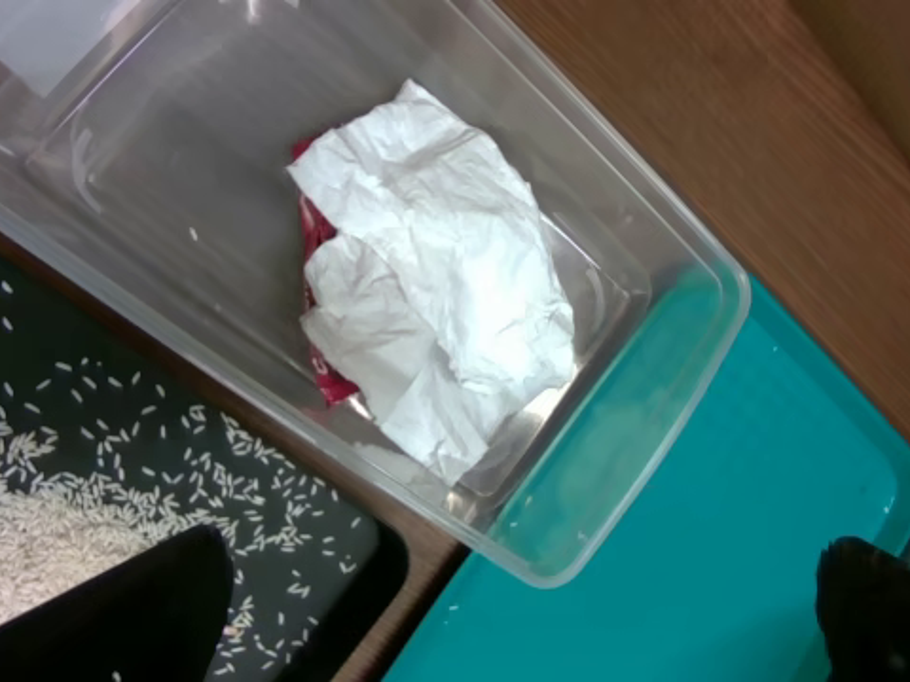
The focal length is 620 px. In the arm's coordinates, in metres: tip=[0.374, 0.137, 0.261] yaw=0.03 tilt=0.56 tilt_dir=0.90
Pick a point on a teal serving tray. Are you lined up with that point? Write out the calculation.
Teal serving tray: pixel (787, 474)
Going straight down, the gripper lands at: (357, 394)
Gap right in the image ≈ 0.315 m
Gap up in the image ≈ -0.076 m
Image right, in the arm's axes = (cos(yaw), sin(yaw)) = (cos(0.03), sin(0.03)) = (1.000, 0.030)
Image up, in the arm's axes = (-sin(yaw), cos(yaw)) = (-0.030, 1.000)
Move = gap right * image right + gap up * image up = 0.315 * (1.000, 0.030) + (-0.076) * (-0.030, 1.000) = (0.317, -0.067) m
Goal = tip + move = (0.374, 0.137) + (0.317, -0.067) = (0.691, 0.070) m
Length of the move = sqrt(0.317^2 + (-0.067)^2) = 0.324 m
Lined up (within 0.02 m)? 0.324 >= 0.02, so no
